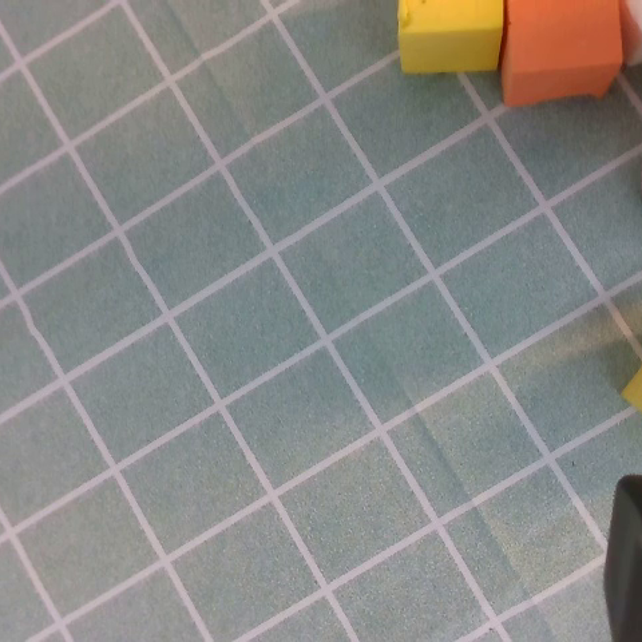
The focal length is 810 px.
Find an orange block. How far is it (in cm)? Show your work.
Position in the image: (563, 43)
Opposite edges: (504, 52), (621, 52)
Apparent size = 621 - 504 = 117 px
Real size ≈ 3.9 cm
Depth = focal length * real size / apparent size = 810 * 3.9 / 117 = 27.0 cm
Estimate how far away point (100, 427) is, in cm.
31.9
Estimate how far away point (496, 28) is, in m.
0.282
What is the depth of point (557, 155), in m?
0.316
